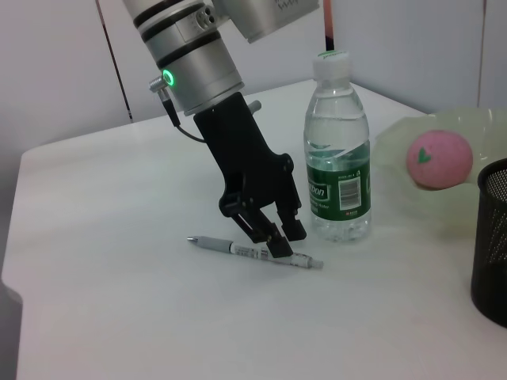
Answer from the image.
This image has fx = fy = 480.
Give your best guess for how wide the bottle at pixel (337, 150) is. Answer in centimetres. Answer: 5.7 cm
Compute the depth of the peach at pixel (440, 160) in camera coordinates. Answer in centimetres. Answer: 50.5 cm
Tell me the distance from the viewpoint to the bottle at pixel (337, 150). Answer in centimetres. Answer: 42.0 cm
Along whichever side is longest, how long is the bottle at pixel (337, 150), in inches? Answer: 7.0 in
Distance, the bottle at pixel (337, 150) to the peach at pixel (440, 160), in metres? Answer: 0.148 m
